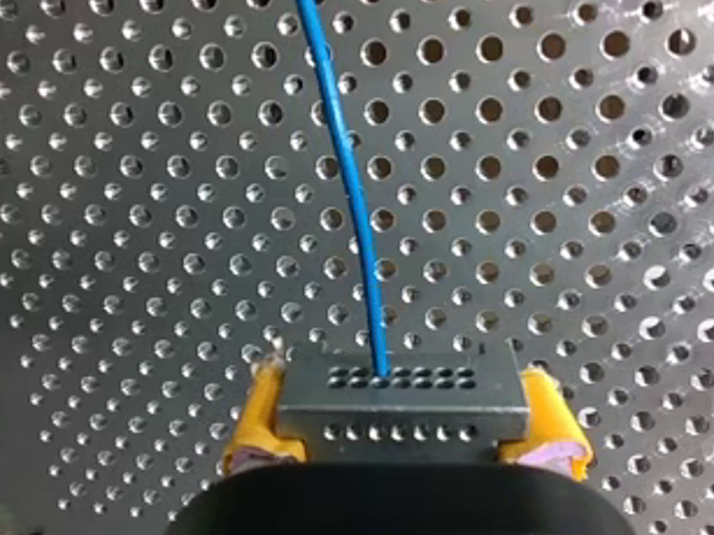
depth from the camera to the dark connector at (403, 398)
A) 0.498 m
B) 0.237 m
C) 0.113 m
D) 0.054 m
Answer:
C)
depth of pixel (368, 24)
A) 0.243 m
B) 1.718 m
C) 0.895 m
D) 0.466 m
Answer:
A)
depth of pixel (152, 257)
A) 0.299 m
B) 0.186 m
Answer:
A)
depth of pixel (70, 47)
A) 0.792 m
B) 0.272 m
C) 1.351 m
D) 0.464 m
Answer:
B)
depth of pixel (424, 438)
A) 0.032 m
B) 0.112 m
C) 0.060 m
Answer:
B)
